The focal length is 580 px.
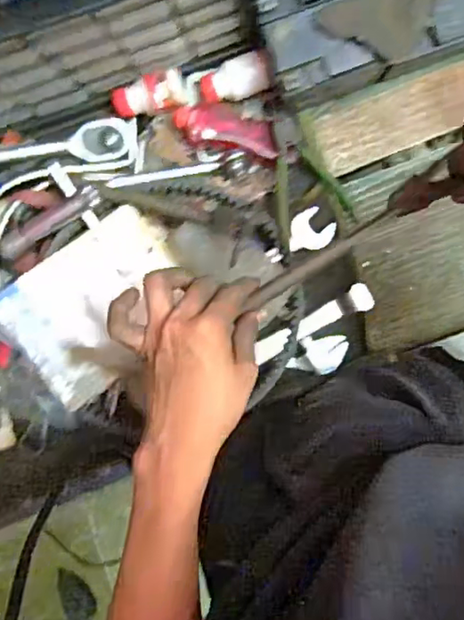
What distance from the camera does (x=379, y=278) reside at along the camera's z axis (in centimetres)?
63.3

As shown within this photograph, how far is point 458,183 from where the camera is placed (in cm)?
40.2

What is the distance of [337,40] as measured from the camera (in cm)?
51.6

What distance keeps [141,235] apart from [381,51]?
283 millimetres

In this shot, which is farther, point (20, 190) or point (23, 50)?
point (20, 190)

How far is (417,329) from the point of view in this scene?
0.642 meters

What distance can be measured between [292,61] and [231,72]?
0.273 feet

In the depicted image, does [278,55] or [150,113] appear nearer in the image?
[278,55]

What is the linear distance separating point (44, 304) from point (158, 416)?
194 millimetres

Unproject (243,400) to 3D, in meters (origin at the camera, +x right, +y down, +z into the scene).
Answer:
(0.010, 0.068, 0.441)

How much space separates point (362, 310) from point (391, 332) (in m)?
0.057

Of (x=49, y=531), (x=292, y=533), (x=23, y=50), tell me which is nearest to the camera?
(x=292, y=533)

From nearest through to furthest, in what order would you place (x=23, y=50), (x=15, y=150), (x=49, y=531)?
1. (x=23, y=50)
2. (x=15, y=150)
3. (x=49, y=531)

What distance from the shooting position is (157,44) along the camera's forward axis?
531 mm

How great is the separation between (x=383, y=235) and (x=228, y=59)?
0.807ft

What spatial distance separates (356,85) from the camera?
0.606 meters

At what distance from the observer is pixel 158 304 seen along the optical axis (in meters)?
0.448

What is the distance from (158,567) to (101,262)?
0.277 m

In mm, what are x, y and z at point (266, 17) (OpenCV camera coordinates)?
(32, -267, 520)

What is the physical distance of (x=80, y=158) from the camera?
596 millimetres

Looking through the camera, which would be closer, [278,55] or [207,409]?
[207,409]

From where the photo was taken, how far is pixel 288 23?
515 mm

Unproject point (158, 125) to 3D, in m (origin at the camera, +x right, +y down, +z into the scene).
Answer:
(-0.077, -0.196, 0.619)
